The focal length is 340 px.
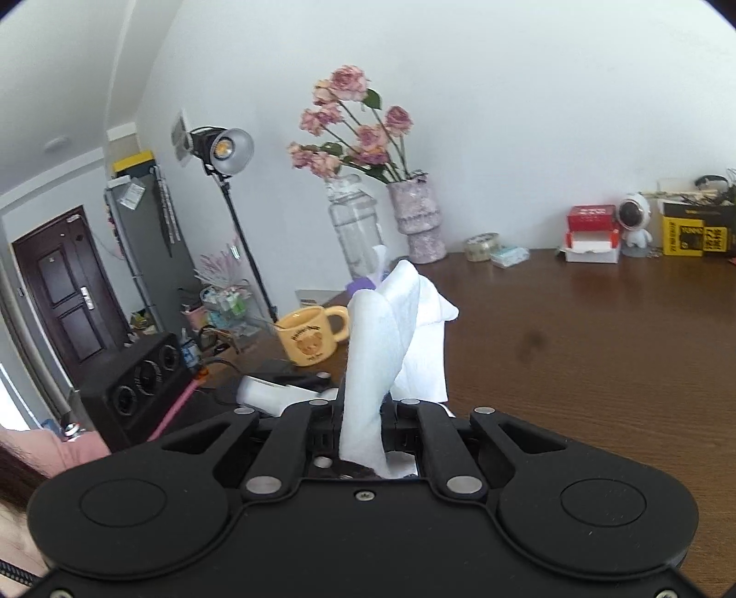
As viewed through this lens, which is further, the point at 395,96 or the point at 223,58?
the point at 223,58

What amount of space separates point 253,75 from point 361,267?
1058mm

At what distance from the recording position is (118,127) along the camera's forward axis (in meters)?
2.473

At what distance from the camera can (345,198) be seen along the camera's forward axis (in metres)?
0.713

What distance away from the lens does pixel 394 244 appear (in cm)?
105.8

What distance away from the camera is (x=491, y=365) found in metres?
0.424

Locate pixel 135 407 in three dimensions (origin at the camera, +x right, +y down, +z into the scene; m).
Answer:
(-0.126, 0.058, 0.152)

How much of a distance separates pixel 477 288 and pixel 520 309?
5.59 inches

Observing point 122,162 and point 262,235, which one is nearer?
point 262,235

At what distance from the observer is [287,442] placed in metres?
0.072

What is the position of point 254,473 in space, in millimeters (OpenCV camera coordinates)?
(-21, 33, 58)

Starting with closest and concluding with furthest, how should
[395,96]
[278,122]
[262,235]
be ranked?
[395,96], [278,122], [262,235]

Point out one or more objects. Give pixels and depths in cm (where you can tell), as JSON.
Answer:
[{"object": "clear jar", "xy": [357, 230]}, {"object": "studio lamp", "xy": [226, 150], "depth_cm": 110.9}, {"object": "vase", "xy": [419, 221], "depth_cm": 86.6}, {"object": "yellow mug", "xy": [311, 338], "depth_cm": 57.1}, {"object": "cloth", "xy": [387, 341], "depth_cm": 11.2}]

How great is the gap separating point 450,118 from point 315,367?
68.5 cm

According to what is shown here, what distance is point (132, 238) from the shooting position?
90.65 inches

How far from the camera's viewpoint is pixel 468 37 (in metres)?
0.612

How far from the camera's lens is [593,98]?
0.505m

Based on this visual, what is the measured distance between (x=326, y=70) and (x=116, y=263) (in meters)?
3.709
